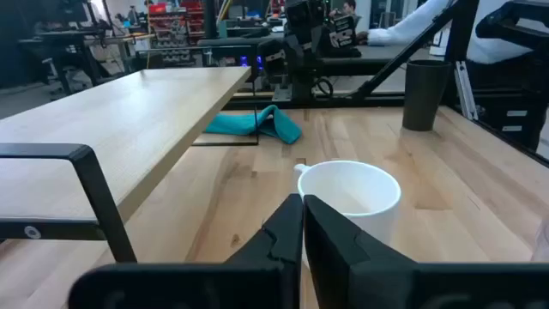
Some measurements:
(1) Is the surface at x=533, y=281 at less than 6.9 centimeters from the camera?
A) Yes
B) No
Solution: A
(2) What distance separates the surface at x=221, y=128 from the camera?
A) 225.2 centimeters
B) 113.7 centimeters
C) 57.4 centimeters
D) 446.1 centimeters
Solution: C
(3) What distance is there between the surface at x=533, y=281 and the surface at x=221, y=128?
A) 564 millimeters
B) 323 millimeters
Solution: A
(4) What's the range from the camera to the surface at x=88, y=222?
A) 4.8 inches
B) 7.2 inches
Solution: A
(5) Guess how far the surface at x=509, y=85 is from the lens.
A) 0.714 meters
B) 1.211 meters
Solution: A
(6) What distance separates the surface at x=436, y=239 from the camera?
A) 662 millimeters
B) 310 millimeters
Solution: B
